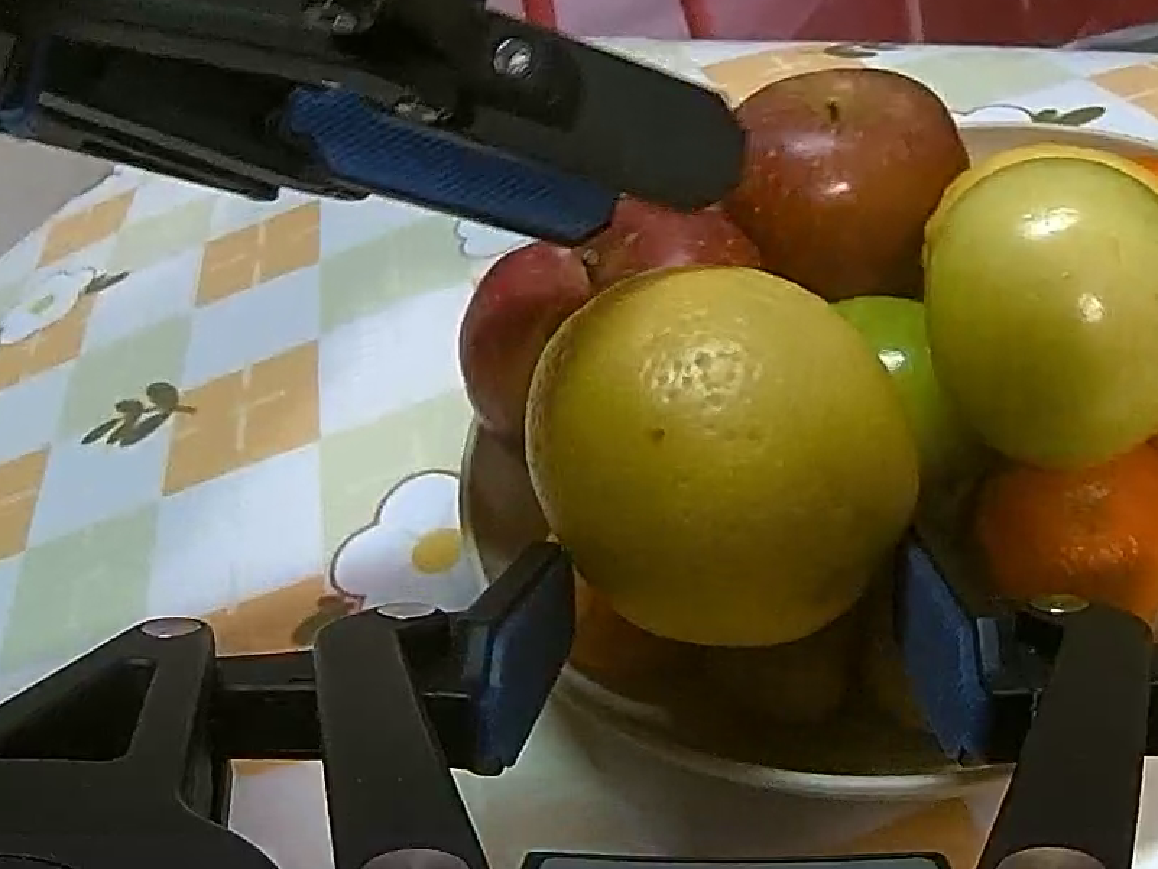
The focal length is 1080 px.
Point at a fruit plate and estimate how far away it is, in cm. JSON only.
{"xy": [659, 696], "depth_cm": 17.3}
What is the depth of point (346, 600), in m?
0.23
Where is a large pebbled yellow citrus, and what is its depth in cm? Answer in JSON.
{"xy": [725, 467], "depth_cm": 13.7}
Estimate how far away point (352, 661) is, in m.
0.09
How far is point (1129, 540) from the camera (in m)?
0.16
